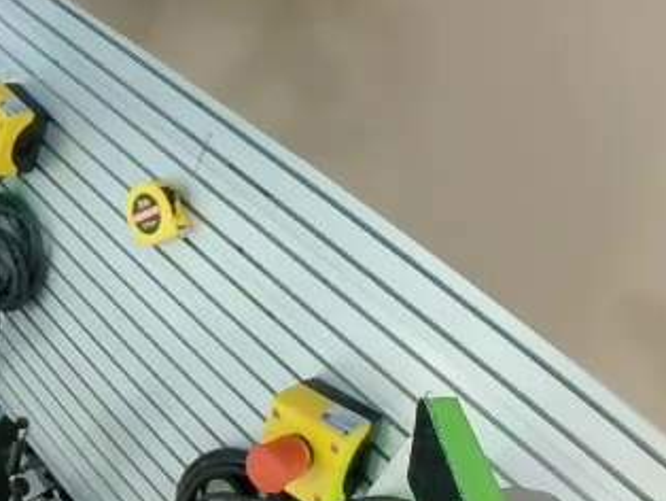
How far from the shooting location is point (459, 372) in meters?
0.569

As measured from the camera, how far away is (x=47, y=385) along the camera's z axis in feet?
2.858

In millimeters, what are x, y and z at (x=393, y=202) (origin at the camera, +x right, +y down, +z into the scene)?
(33, -26, 421)

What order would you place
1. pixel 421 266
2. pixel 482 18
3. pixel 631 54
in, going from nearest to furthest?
pixel 631 54, pixel 482 18, pixel 421 266

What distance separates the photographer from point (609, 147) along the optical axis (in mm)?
350

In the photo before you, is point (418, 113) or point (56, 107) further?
point (56, 107)

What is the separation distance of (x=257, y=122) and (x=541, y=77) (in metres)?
0.180

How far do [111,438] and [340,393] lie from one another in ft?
1.080

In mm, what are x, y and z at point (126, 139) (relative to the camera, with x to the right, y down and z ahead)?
(-201, -109, 728)

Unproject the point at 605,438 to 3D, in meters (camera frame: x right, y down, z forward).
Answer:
(0.194, 0.131, 0.511)

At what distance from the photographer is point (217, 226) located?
68.0 cm

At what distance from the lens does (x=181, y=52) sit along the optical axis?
48.6cm

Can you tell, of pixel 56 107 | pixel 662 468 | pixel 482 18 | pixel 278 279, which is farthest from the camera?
pixel 56 107

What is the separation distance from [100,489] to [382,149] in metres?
0.618

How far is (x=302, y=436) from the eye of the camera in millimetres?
588

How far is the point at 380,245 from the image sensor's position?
589 mm

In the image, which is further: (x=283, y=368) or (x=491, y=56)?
(x=283, y=368)

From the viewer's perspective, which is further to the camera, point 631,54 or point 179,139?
point 179,139

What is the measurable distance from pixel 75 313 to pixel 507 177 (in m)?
0.585

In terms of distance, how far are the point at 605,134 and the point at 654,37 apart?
5.2 centimetres

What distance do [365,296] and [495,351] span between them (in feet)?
0.375

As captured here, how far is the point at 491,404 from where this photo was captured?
558mm

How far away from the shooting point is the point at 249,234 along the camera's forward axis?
2.176 ft
